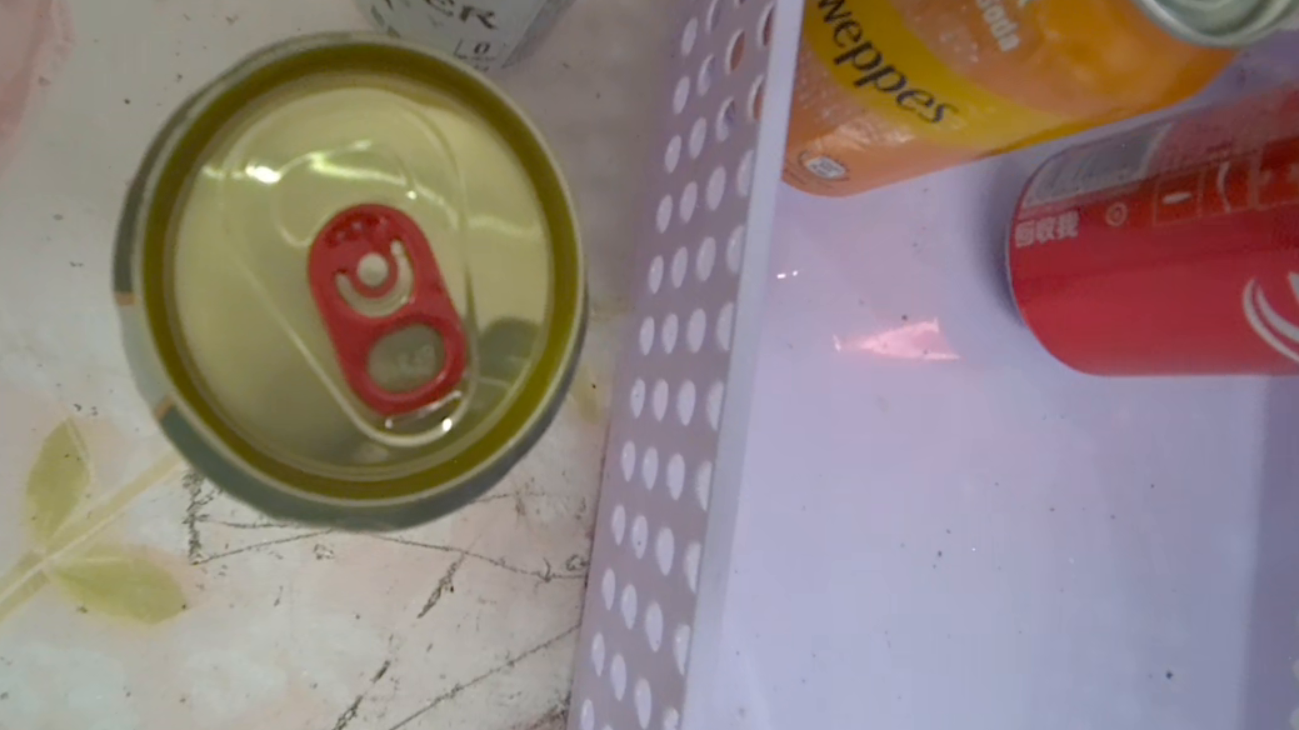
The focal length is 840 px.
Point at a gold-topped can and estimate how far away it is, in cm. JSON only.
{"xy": [346, 231], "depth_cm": 10.4}
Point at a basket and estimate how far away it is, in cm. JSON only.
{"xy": [1230, 596], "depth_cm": 28.3}
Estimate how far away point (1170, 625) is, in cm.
27.6
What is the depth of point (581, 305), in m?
0.111
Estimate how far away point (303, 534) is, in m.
0.210
